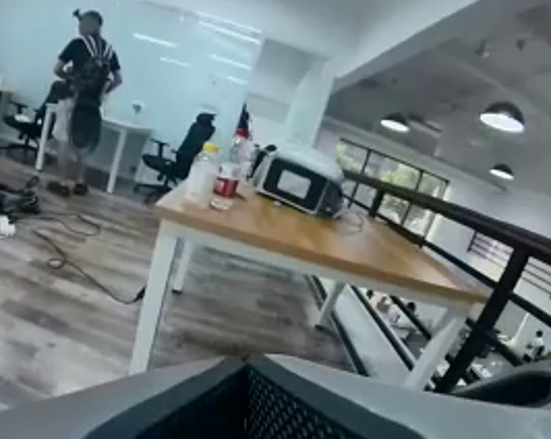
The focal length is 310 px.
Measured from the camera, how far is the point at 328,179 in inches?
46.77

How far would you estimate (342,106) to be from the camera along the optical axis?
20.442 ft

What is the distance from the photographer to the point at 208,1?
3498mm

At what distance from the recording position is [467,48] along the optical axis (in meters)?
3.820

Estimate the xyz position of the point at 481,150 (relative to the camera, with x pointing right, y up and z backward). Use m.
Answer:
(4.636, 1.488, -6.325)

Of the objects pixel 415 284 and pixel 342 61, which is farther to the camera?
pixel 342 61

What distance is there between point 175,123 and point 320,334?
316.6 cm

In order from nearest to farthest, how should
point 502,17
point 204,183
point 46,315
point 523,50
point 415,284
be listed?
point 204,183
point 415,284
point 46,315
point 502,17
point 523,50

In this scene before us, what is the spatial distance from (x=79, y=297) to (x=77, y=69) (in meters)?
2.064

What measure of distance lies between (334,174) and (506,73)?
4.889 m

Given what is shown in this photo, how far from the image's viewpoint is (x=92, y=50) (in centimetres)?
225.0

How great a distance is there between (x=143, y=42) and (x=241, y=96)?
1499 millimetres

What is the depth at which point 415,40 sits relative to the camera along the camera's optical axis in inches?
86.15

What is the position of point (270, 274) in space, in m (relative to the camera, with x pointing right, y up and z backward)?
(-0.039, -0.449, -2.539)

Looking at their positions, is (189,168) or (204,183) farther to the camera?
(189,168)

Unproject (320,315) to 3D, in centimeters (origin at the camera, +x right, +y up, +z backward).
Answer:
(28.9, -61.9, -198.1)

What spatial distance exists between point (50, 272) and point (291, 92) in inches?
173.44

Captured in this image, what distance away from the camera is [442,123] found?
614.6 centimetres

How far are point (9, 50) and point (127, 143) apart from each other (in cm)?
238.3

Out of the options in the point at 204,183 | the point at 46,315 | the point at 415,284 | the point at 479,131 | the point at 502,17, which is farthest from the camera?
the point at 479,131

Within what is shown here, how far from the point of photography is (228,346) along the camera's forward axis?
1.501 m

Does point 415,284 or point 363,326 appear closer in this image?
point 415,284

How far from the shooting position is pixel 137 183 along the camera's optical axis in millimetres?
3778
